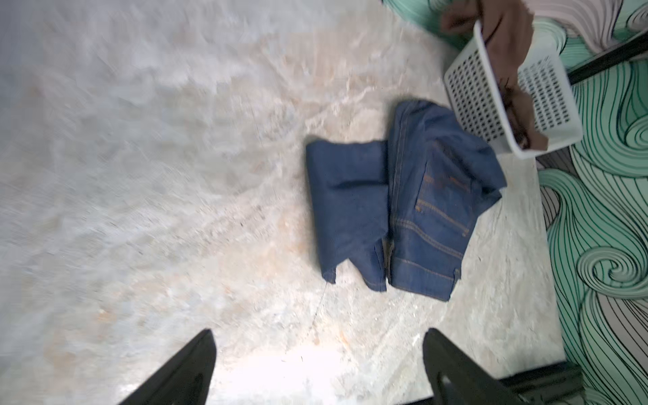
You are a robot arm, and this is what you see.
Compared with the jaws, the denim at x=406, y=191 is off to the right.
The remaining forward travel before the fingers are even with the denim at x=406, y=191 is 0.26 metres.
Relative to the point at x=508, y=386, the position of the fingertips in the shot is higher.
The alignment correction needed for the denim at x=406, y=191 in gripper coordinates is 0.13 metres right and 0.05 metres down.
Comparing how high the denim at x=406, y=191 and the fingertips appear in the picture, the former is higher.
